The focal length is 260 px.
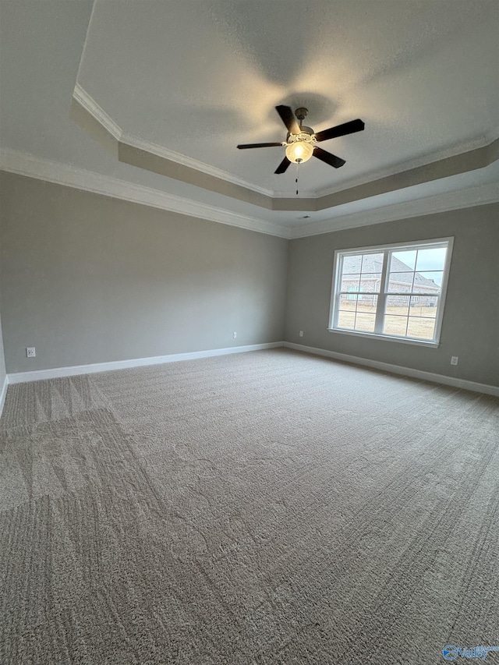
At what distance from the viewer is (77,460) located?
1936 mm

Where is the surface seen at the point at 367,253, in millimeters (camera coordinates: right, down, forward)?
(2179, -1453, 4875)

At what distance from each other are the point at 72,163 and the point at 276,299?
13.9 ft

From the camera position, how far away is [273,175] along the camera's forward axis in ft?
12.8

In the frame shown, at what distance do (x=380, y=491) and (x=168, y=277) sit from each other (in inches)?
158

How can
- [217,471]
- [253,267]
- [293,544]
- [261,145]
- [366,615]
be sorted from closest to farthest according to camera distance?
[366,615]
[293,544]
[217,471]
[261,145]
[253,267]

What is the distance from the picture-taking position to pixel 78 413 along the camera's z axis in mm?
2641

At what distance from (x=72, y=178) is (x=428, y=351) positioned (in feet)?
18.6

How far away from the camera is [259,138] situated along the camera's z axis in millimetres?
3039

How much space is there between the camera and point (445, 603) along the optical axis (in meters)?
1.11

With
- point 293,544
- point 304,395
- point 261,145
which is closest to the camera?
point 293,544

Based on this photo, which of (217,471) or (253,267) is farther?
(253,267)

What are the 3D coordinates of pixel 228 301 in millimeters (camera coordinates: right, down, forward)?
(-412, -622, 5273)

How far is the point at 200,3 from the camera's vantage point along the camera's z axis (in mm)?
1641

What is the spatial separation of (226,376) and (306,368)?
4.77 feet

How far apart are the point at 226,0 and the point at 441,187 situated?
3339 millimetres

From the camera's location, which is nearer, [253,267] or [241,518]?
[241,518]

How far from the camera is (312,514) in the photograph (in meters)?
1.53

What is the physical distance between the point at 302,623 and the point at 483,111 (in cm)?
398

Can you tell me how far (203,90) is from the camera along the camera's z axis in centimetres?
231

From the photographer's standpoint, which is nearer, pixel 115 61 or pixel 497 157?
pixel 115 61

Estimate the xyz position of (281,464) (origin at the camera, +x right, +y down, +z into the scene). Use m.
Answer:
(0.24, 0.99, 1.98)

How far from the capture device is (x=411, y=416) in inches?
113
